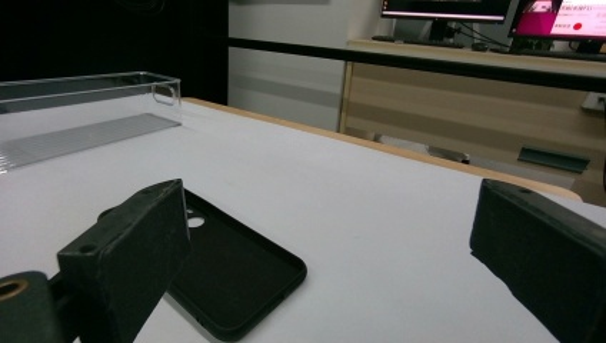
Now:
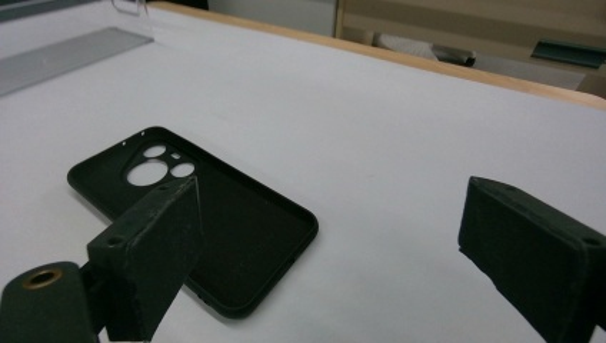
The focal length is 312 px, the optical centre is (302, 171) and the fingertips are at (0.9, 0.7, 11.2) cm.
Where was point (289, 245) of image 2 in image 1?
[280, 285]
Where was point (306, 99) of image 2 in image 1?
[306, 174]
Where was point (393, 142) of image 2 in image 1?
[380, 212]
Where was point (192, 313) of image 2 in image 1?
[188, 336]
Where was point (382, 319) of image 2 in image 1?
out of view
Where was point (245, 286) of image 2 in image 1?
[238, 315]
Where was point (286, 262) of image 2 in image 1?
[275, 297]
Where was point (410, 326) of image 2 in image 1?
out of view
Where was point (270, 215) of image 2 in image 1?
[265, 260]
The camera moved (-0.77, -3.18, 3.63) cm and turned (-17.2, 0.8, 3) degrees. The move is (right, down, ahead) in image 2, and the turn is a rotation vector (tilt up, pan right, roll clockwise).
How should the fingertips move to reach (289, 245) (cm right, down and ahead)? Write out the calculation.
Same point in image 1: (280, 285)
Lens distortion: small
Without the rotation = (280, 285) rotated by (17.2, -0.8, -3) degrees = (280, 188)
Parallax in y = 188 − 245 = -57 px
Pixels from centre = 188 − 171 = 17 px
Depth = (focal length × move down − pixels from centre × move ahead) / parallax = (312 × (-3.18) − 17 × 3.63) / (-57) = (-992.16 − 61.71) / (-57) = -1053.87 / (-57) = 18.5 cm
Right of the camera = (x − centre x) × depth / focal length = (289 − 302) × 18.5 / 312 = -0.8 cm
Down from the camera = (y − centre y) × depth / focal length = (245 − 171) × 18.5 / 312 = 4.4 cm
Offset = (right, down, depth) − fingertips = (-0.8, 4.4, 18.5) − (0.9, 0.7, 11.2) = (-1.7, 3.7, 7.3) cm
Would the fingertips close on that exact spot? no
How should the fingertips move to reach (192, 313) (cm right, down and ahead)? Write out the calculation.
Same point in image 1: (188, 336)
Lens distortion: small
Without the rotation = (188, 336) rotated by (17.2, -0.8, -3) degrees = (201, 235)
Parallax in y = 235 − 313 = -78 px
Pixels from centre = 235 − 171 = 64 px
Depth = (focal length × move down − pixels from centre × move ahead) / parallax = (312 × (-3.18) − 64 × 3.63) / (-78) = (-992.16 − 232.32) / (-78) = -1224.48 / (-78) = 15.7 cm
Right of the camera = (x − centre x) × depth / focal length = (192 − 302) × 15.7 / 312 = -5.5 cm
Down from the camera = (y − centre y) × depth / focal length = (313 − 171) × 15.7 / 312 = 7.1 cm
Offset = (right, down, depth) − fingertips = (-5.5, 7.1, 15.7) − (0.9, 0.7, 11.2) = (-6.4, 6.4, 4.5) cm
Would the fingertips close on that exact spot? no
